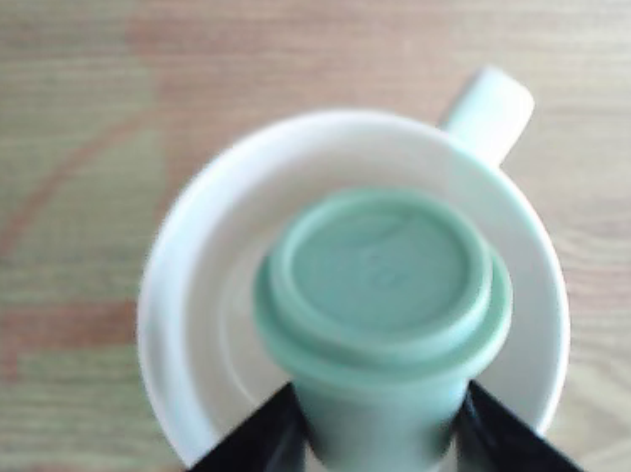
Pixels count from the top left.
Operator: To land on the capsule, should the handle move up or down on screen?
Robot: Down
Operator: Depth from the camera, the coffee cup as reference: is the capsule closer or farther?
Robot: Closer
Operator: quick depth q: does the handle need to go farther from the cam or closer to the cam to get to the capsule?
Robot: Closer
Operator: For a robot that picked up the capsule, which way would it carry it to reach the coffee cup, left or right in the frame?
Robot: Left
